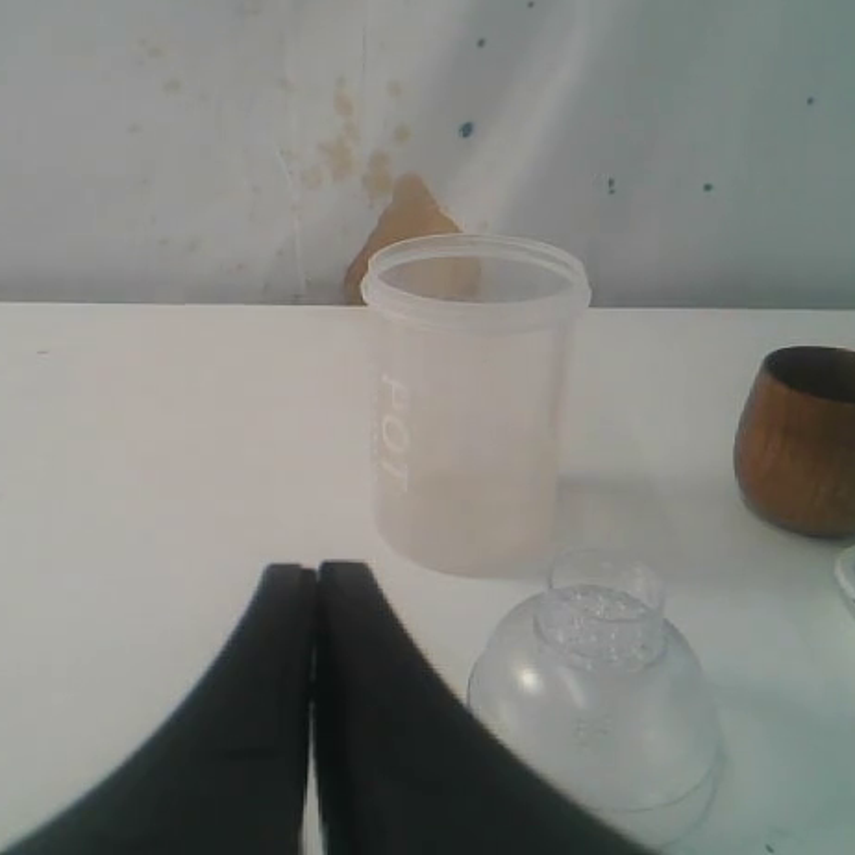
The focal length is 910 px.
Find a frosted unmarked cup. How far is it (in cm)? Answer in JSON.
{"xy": [474, 309], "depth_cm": 35.1}
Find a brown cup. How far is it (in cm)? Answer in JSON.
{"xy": [815, 439], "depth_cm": 40.6}
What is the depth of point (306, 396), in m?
0.58
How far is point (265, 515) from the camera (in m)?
0.46
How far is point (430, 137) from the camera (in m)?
0.67
